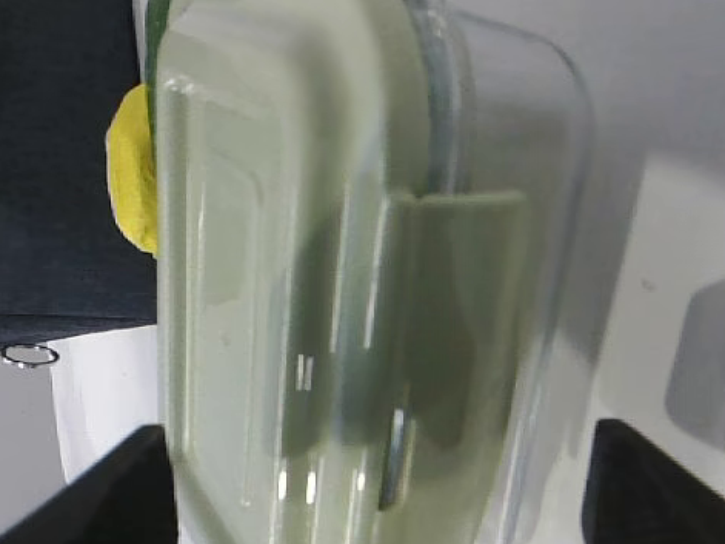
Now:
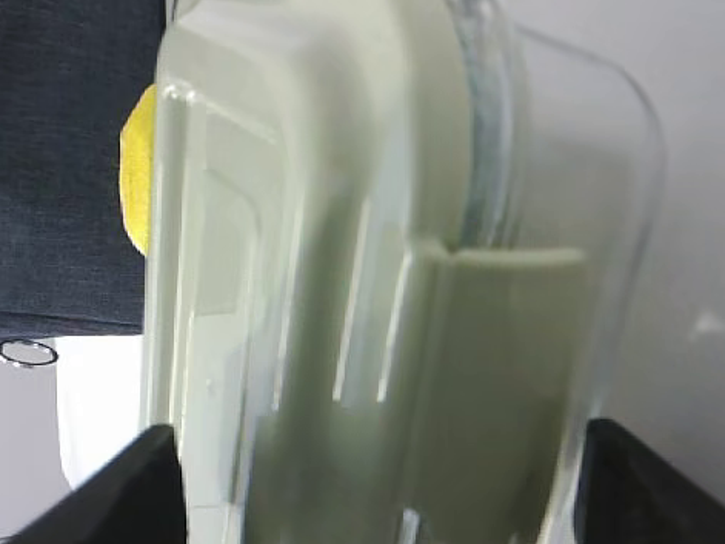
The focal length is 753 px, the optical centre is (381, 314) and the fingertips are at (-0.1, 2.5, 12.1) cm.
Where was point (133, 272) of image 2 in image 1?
[124, 267]
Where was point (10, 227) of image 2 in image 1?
[7, 234]
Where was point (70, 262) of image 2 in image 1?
[65, 263]
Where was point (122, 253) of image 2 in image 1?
[113, 251]
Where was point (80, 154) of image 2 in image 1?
[67, 163]
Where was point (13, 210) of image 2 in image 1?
[9, 219]
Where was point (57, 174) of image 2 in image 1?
[47, 183]
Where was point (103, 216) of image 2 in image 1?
[93, 219]
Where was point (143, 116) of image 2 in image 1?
[125, 117]
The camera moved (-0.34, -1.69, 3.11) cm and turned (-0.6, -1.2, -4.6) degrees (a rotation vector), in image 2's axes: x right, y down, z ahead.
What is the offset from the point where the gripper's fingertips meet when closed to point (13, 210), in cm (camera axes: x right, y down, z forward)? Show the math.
In image 1: (9, 219)
Lens distortion: small
With the camera's turn undone = (9, 219) rotated by (0.6, 1.2, 4.6) degrees = (37, 183)
Parallax in y = 183 − 210 = -27 px
Pixels from centre = 183 − 314 = -131 px
Depth = (focal length × move down − pixels from centre × move ahead) / parallax = (753 × (-1.69) − (-131) × 3.11) / (-27) = (-1272.57 − (-407.41)) / (-27) = -865.16 / (-27) = 32.0 cm
Right of the camera = (x − centre x) × depth / focal length = (13 − 381) × 32.0 / 753 = -15.6 cm
Down from the camera = (y − centre y) × depth / focal length = (210 − 314) × 32.0 / 753 = -4.4 cm
From the fingertips = (right, down, depth) − fingertips = (-15.6, -4.4, 32.0) − (-0.1, 2.5, 12.1) = (-15.5, -6.9, 19.9) cm
Between the fingers? no
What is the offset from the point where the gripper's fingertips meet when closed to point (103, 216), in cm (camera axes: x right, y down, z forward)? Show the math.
In image 1: (93, 219)
Lens distortion: small
With the camera's turn undone = (93, 219) rotated by (0.6, 1.2, 4.6) degrees = (119, 190)
Parallax in y = 190 − 216 = -26 px
Pixels from centre = 190 − 314 = -124 px
Depth = (focal length × move down − pixels from centre × move ahead) / parallax = (753 × (-1.69) − (-124) × 3.11) / (-26) = (-1272.57 − (-385.64)) / (-26) = -886.93 / (-26) = 34.1 cm
Right of the camera ≈ -12.4 cm
Down from the camera ≈ -4.4 cm
From the fingertips = (right, down, depth) − fingertips = (-12.4, -4.4, 34.1) − (-0.1, 2.5, 12.1) = (-12.3, -6.9, 22.0) cm
Between the fingers? no
